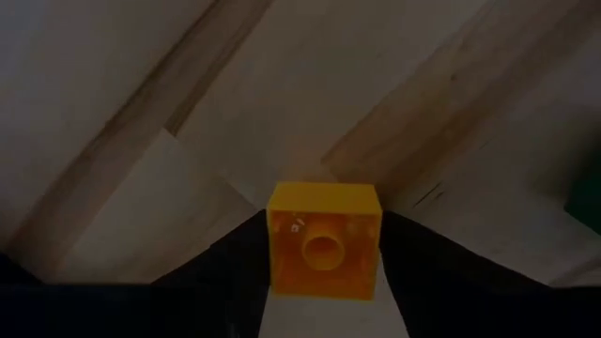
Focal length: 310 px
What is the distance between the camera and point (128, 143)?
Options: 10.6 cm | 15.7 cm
10.6 cm
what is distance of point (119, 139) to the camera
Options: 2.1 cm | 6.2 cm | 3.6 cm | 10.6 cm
10.6 cm
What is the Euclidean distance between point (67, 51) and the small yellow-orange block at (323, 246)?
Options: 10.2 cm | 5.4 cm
10.2 cm
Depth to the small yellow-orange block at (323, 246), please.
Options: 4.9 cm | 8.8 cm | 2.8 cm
8.8 cm
